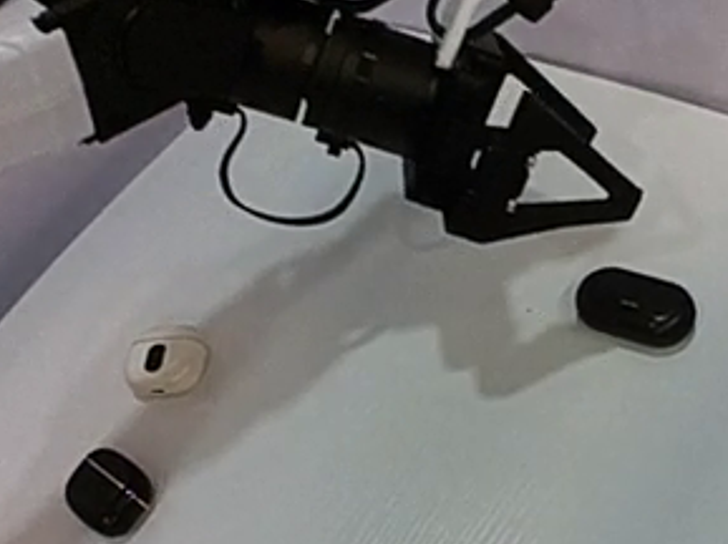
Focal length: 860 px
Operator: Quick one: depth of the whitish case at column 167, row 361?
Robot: 20.0 in
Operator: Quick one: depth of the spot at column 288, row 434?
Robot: 18.7 in
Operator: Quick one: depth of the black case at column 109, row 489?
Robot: 18.1 in
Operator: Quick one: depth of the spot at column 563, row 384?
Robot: 17.5 in
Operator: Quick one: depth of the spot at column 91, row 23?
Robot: 12.3 in
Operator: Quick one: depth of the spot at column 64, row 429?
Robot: 20.9 in
